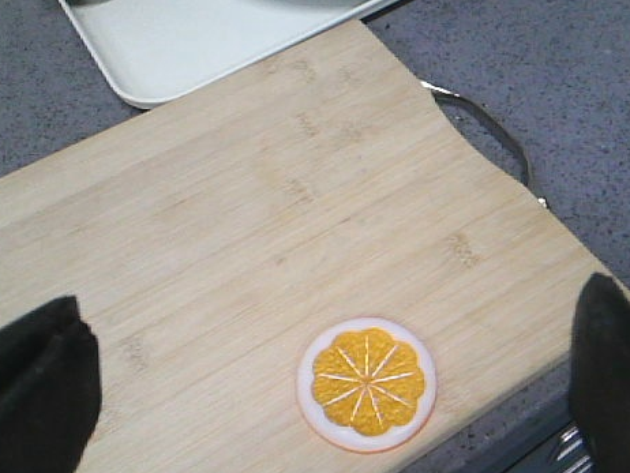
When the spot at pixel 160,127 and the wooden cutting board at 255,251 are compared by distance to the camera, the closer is the wooden cutting board at 255,251.
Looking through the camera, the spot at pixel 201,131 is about 0.375 metres away.
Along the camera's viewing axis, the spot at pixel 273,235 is 0.331 metres out.
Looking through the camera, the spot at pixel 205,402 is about 0.289 metres away.
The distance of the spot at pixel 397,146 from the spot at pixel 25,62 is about 0.264 metres.
